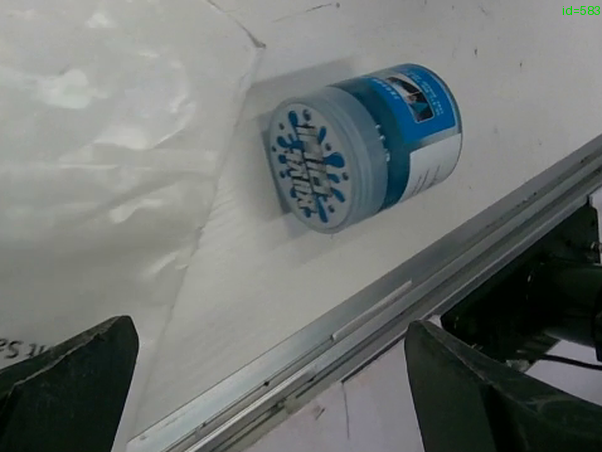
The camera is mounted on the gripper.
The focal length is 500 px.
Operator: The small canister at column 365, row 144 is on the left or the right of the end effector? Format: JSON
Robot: {"result": "right"}
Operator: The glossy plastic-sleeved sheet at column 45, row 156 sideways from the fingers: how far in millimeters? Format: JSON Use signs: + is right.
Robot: {"right_mm": -87}
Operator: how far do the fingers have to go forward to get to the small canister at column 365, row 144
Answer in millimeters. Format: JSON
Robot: {"result_mm": 96}
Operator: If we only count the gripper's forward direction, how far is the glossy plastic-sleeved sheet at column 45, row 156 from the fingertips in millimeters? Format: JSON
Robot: {"result_mm": 71}
